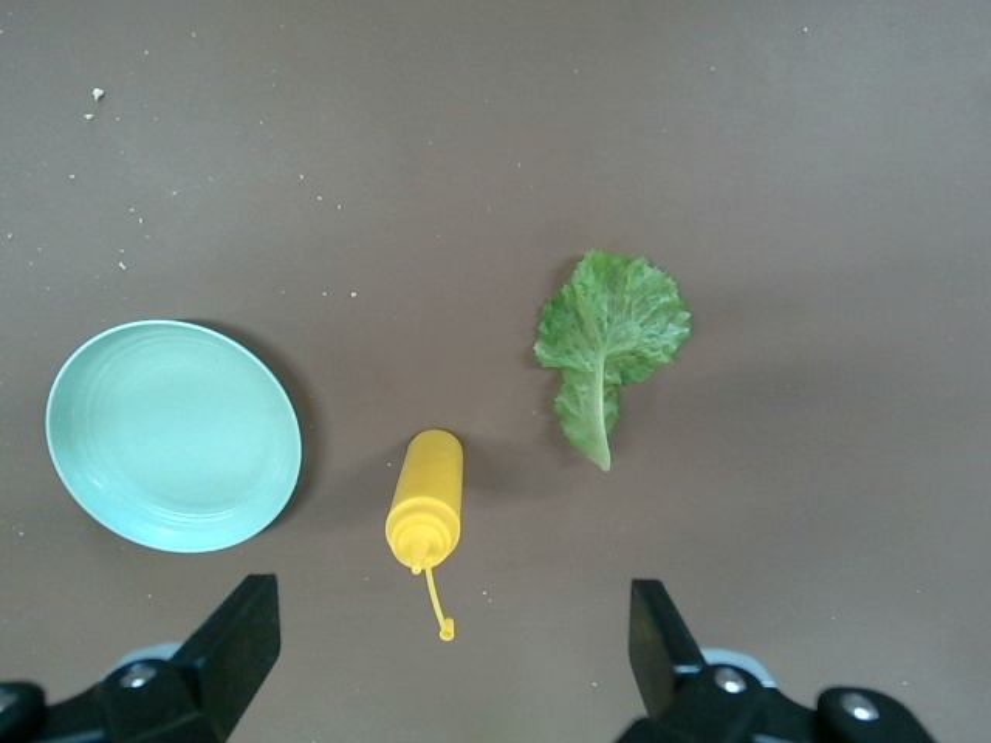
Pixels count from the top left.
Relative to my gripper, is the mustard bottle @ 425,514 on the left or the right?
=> left
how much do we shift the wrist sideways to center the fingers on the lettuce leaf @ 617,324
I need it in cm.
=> 10.6 cm to the right
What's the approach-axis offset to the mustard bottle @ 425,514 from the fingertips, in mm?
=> 197 mm
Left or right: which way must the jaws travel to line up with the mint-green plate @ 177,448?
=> left
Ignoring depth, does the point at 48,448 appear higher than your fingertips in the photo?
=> yes
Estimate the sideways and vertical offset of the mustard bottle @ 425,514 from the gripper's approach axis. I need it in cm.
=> 3.3 cm to the left / 4.9 cm down
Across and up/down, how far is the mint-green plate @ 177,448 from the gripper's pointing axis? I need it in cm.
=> 25.5 cm to the left / 4.0 cm down
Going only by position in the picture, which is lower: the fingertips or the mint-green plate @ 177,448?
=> the fingertips
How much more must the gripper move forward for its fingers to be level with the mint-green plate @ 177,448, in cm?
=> 33.4 cm
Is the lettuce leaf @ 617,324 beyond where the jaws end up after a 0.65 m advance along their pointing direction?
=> no
